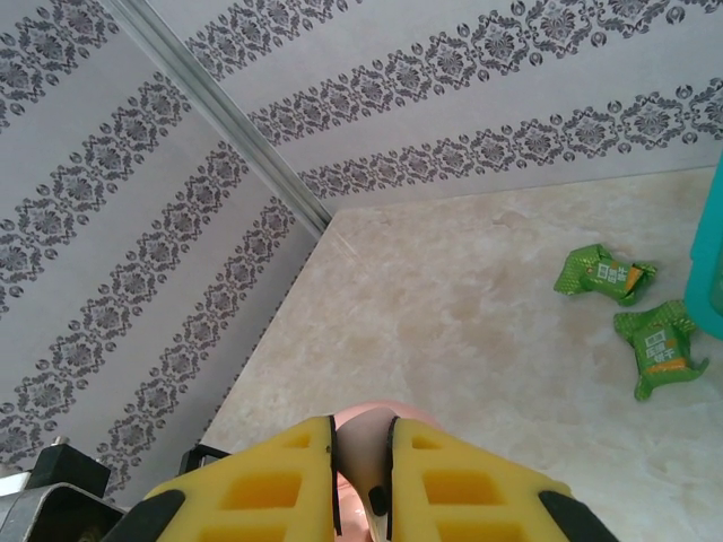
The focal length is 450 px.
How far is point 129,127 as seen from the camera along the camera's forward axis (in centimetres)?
63.9

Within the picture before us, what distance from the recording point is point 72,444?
0.592 meters

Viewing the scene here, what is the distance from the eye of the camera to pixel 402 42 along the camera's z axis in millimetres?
510

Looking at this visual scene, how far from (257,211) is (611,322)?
1.941 ft

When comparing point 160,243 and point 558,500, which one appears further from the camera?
point 160,243

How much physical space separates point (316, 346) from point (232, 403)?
16.4cm

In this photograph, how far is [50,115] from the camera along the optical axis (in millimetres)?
568

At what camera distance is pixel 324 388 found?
58.8cm

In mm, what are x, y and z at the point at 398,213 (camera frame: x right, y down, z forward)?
(61, -103, 744)

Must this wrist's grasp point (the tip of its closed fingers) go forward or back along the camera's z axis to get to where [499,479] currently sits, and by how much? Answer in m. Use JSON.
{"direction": "back", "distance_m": 0.026}

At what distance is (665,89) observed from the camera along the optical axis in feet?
1.405

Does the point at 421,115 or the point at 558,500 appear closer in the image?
the point at 558,500

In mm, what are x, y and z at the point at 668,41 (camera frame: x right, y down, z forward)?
(275, -211, 395)

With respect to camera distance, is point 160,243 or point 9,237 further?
point 160,243

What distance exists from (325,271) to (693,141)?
0.522 metres

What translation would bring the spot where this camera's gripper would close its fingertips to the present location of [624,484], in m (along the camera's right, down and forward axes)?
(0.203, 0.127, 0.248)

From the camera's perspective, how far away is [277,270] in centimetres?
83.4

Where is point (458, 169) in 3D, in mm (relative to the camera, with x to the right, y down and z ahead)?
(138, -152, 637)

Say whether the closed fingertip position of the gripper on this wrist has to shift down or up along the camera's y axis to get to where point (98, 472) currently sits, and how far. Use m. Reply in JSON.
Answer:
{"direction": "down", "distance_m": 0.030}

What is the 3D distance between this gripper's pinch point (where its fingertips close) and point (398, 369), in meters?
0.455

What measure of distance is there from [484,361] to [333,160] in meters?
0.427

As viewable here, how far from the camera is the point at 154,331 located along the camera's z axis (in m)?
0.670

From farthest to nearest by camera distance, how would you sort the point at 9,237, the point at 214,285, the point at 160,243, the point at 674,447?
the point at 214,285 > the point at 160,243 > the point at 9,237 > the point at 674,447

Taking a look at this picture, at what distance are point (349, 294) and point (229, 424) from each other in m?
0.260

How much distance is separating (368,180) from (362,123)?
0.383ft

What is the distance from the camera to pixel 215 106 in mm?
716

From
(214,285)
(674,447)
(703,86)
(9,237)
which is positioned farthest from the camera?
(214,285)
